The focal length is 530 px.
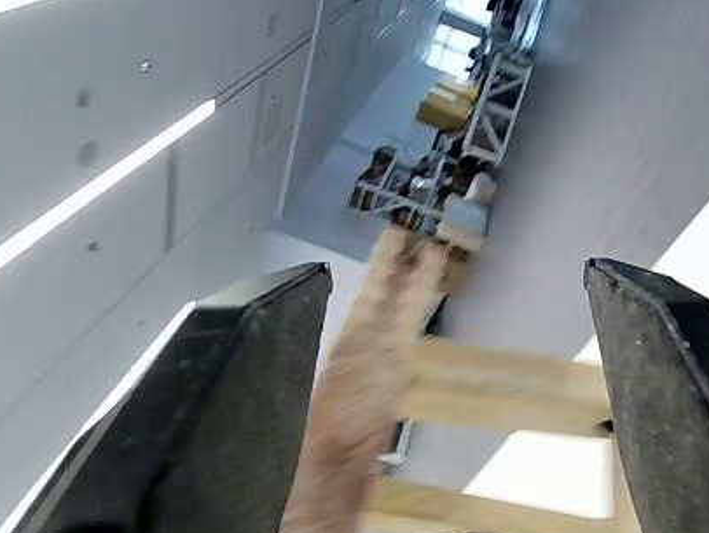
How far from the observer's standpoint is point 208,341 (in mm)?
69

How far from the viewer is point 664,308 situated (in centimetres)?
6.5

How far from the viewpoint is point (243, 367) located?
0.069 m

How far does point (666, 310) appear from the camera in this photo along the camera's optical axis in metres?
0.064

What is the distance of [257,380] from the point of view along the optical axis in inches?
2.90

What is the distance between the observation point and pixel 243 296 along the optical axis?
79mm

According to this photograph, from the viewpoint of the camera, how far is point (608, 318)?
3.32 inches

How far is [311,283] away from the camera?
0.093 metres

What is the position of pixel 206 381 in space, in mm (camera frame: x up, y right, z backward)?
(-13, -16, -64)

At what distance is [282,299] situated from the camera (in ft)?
0.268
